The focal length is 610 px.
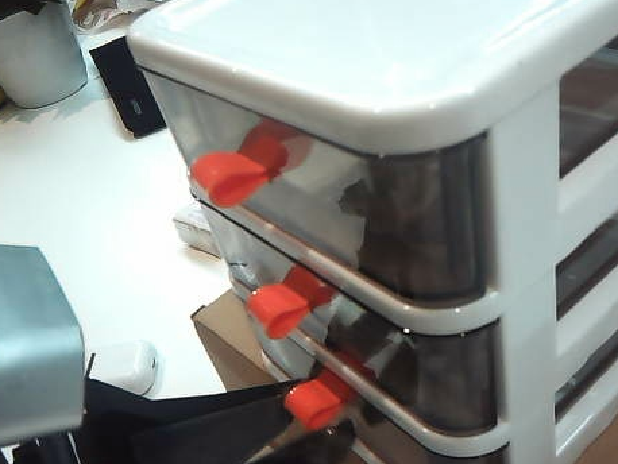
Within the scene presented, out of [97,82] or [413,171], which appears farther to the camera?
[97,82]

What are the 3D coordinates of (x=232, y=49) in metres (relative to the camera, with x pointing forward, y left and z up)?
(0.149, 0.018, 0.044)

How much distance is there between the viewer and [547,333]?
0.513 feet

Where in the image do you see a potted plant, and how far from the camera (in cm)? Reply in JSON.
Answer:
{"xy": [14, 22], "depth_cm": 81.2}

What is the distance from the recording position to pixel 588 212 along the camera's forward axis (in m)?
0.15

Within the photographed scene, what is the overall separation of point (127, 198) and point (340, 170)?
20.74 inches

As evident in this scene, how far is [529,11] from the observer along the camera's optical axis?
122 mm

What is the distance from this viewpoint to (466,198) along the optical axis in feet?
0.39

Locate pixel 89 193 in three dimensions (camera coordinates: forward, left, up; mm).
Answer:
(653, 234, 41)

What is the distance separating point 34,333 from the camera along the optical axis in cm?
12.7

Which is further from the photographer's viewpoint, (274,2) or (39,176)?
(39,176)

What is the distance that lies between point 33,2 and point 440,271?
0.83 m

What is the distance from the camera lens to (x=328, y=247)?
156mm

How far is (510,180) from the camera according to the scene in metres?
0.12

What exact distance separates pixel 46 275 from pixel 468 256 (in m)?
0.10

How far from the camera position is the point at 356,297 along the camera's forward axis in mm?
154

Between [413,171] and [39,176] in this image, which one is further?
[39,176]

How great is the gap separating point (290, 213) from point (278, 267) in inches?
1.24

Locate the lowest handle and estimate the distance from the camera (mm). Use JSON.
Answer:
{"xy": [320, 401], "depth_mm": 216}
